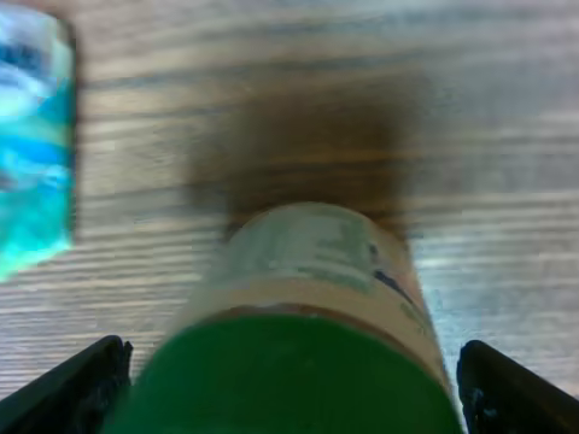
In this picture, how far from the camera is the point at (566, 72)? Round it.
0.10 metres
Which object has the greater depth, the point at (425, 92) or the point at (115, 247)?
The point at (115, 247)
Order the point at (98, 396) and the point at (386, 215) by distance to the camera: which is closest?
The point at (98, 396)
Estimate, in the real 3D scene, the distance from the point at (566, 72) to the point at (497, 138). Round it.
0.02 metres
